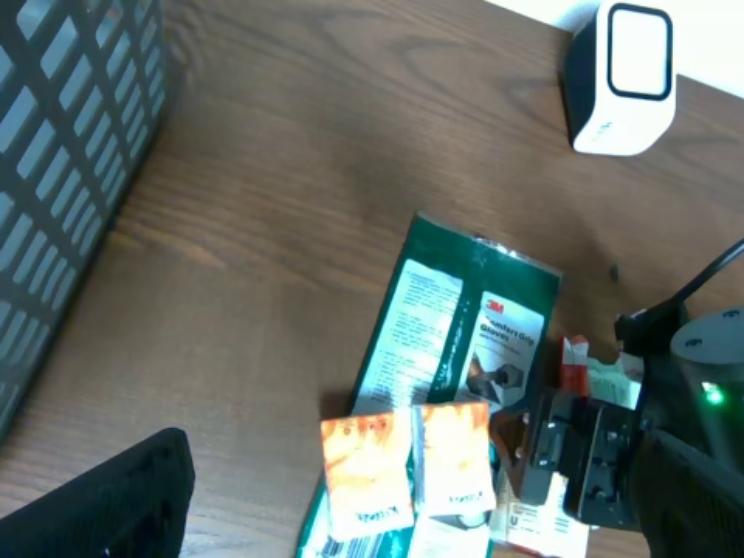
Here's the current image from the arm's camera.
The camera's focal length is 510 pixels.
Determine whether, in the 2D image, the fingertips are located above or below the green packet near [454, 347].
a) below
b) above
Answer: a
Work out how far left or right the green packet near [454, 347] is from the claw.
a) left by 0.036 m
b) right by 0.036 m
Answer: b
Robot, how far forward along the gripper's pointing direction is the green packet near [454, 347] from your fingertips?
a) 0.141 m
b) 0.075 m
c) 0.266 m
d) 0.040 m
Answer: c
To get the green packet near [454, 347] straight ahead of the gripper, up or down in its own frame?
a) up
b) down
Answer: b
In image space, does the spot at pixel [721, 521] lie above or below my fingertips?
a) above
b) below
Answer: b
